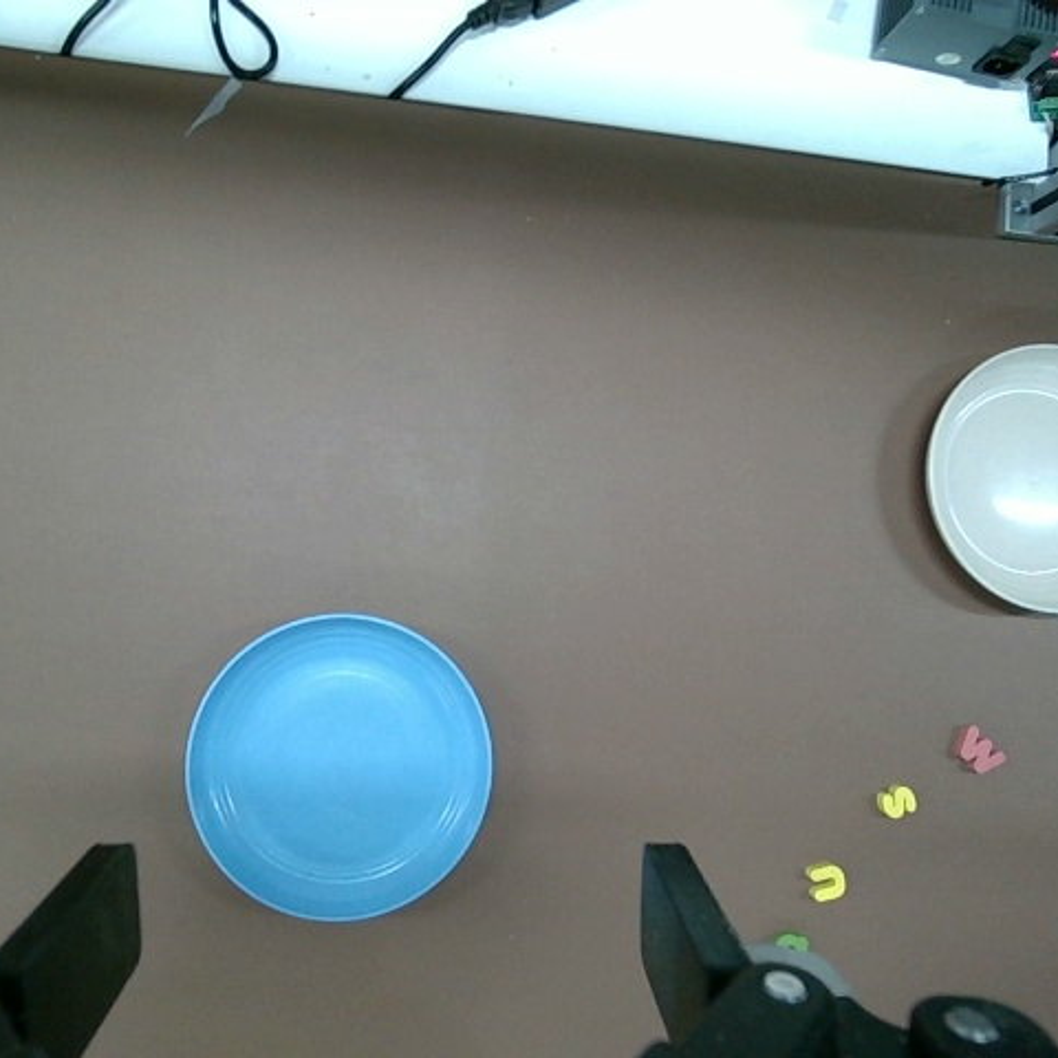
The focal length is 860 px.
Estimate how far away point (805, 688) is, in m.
0.612
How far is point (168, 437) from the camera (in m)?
0.582
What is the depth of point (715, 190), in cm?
63.3
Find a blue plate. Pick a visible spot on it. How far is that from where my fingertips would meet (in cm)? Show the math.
Where the fingertips would meet: at (391, 861), depth ~ 16.4 cm
Blue plate: at (338, 759), depth ~ 57.0 cm
Ahead = object depth - fingertip depth = 57.0 - 16.4 = 40.6 cm
Right of the fingertips ~ -6.1 cm
Down from the fingertips ~ 8.5 cm
Straight-line distance = sqrt(ahead**2 + right**2 + down**2) = sqrt(40.6**2 + (-6.1)**2 + 8.5**2) = 41.9 cm
